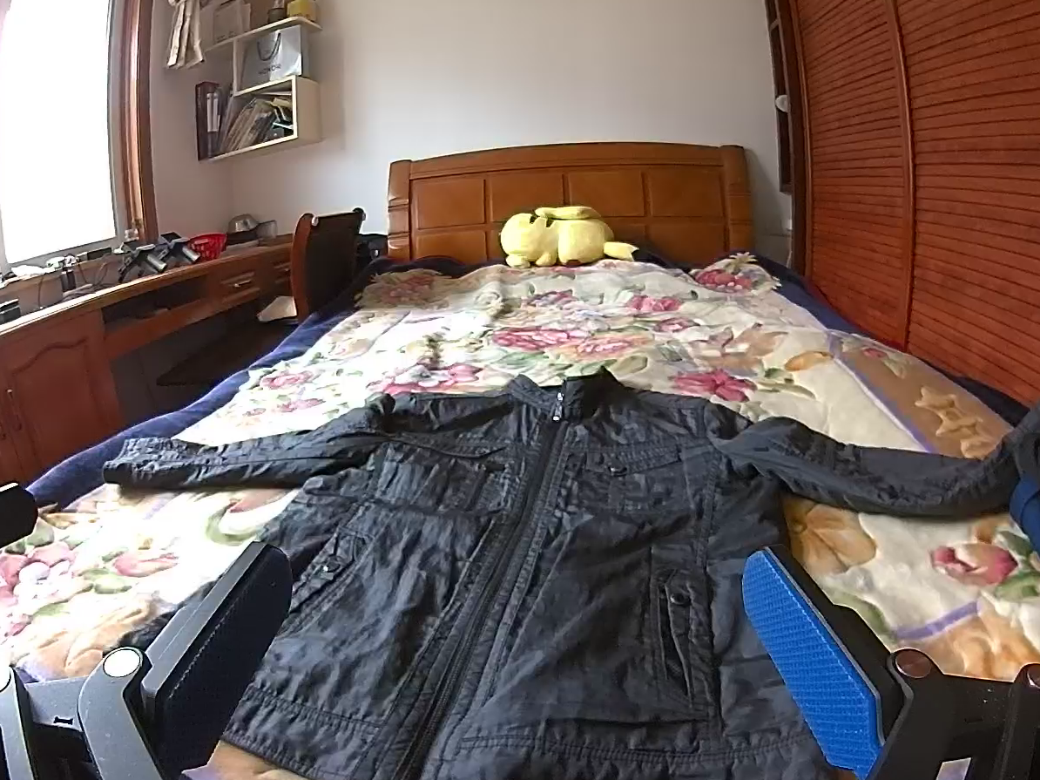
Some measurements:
On screen, relative to the wooden headboard at (678, 200), is the dark garment at (518, 625) up or down?
Answer: down
The wooden headboard at (678, 200) stays where it is. Does the dark garment at (518, 625) need to be moved left or right to reach it?
Answer: right
in terms of distance from the camera, is the plush toy farther or closer than the dark garment at (518, 625)?
Answer: farther
Depth from the camera, the dark garment at (518, 625) as reference: is the wooden headboard at (678, 200) farther or closer?
Answer: farther
